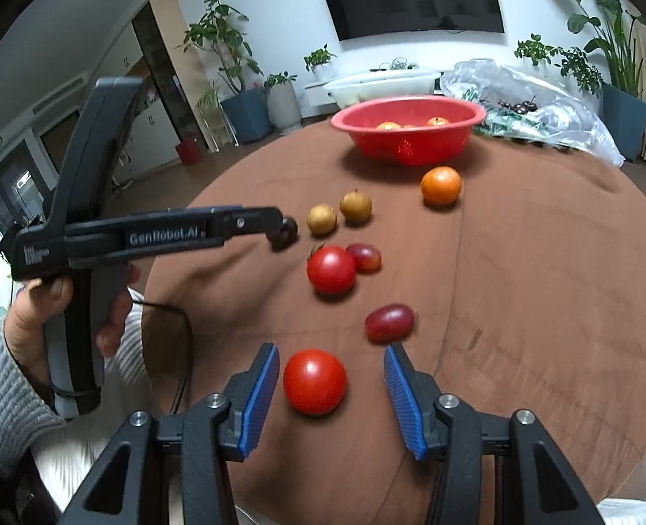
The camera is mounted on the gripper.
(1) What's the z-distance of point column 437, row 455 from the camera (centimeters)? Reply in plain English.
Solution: In this image, the depth of point column 437, row 455 is roughly 5.6 cm.
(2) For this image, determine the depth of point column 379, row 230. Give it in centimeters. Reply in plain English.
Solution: From the lens, point column 379, row 230 is about 21.3 cm away.
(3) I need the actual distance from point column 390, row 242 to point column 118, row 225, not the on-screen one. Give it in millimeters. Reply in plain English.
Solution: Straight-line distance, point column 390, row 242 to point column 118, row 225: 175 mm.
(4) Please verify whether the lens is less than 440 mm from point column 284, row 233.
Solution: Yes.
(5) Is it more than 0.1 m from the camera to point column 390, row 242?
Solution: Yes.
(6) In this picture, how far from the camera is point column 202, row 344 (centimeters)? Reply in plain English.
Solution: Point column 202, row 344 has a depth from the camera of 17.7 cm.
